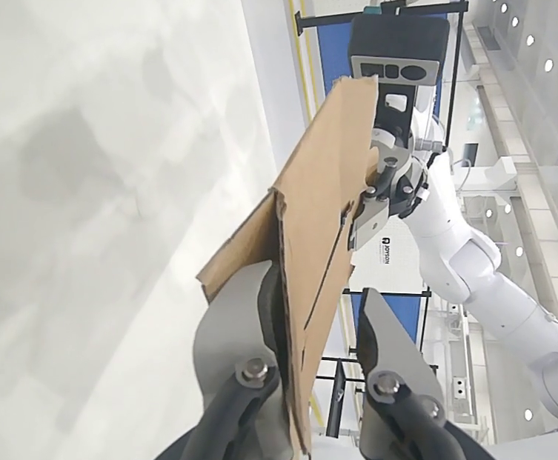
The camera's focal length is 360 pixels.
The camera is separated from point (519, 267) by 17.7 feet.
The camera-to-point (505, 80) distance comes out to 21.4 feet.
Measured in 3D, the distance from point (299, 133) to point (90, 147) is 9.2 feet.
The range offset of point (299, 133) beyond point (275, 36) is 1.7 feet.
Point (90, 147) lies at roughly 0.9 feet from the camera.
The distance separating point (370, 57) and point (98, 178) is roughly 0.7 feet.
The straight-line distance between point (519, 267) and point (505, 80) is 11.6 feet.
